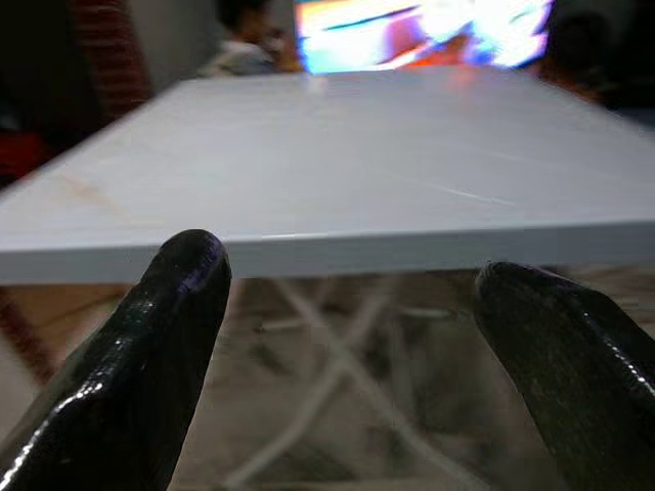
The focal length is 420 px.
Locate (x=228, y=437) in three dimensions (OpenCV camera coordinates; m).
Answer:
(-0.229, 0.433, 0.936)

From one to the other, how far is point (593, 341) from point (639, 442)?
15mm

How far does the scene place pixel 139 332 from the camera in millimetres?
63

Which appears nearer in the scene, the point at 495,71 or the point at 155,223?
the point at 155,223

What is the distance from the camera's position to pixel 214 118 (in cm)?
81.7

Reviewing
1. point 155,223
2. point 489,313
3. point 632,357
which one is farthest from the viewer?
point 155,223

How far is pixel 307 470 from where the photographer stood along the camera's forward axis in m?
0.86

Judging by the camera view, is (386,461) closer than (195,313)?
No

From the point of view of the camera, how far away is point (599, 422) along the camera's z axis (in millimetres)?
64

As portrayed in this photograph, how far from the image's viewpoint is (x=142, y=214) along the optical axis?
40.2 centimetres

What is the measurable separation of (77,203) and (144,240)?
0.14 m

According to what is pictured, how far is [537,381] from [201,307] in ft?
0.22

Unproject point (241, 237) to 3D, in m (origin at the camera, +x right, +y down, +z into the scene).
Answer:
(-0.075, -0.006, 0.352)

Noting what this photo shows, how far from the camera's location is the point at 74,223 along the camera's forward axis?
0.40 m

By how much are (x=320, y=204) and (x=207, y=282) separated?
0.32 meters

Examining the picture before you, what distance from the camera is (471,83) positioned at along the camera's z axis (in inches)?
36.17

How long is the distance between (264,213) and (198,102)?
1.993 feet

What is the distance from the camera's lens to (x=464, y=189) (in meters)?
0.41

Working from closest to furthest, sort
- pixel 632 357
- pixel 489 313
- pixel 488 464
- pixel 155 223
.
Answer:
pixel 632 357
pixel 489 313
pixel 155 223
pixel 488 464

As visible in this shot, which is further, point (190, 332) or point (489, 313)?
point (489, 313)

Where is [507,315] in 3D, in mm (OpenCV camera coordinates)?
(38, 15, 90)

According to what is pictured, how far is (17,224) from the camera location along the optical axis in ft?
1.31
